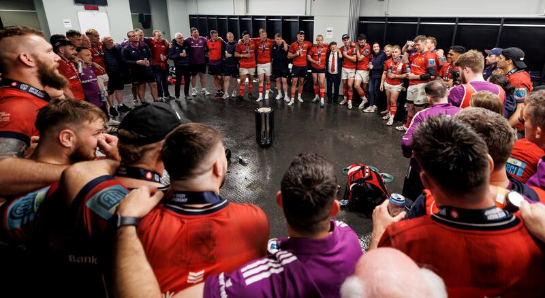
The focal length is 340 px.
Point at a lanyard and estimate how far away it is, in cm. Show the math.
Position in the image: (194, 198)
Edge pixels: (169, 199), (222, 199)
Size in pixels = 222 - 169 = 53 px
Actual size ≈ 18.9 cm
Depth = focal length × actual size / size in pixels = 340 × 18.9 / 53 = 121.2 cm
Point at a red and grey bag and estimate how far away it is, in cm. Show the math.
Position in the image: (365, 188)
Edge pixels: (365, 214), (366, 165)
Size in pixels = √((366 - 365)² + (214 - 165)²) = 49 px
Actual size ≈ 42.7 cm
Depth = focal length × actual size / size in pixels = 340 × 42.7 / 49 = 296.3 cm
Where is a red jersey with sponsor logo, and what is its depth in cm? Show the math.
Position in the image: (201, 240)
Edge pixels: (146, 252), (268, 226)
Size in pixels = √((268 - 146)² + (252 - 226)²) = 125 px
Actual size ≈ 43.2 cm
Depth = focal length × actual size / size in pixels = 340 × 43.2 / 125 = 117.5 cm
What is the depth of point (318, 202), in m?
1.152
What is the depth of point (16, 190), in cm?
144.9
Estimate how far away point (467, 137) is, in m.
1.182
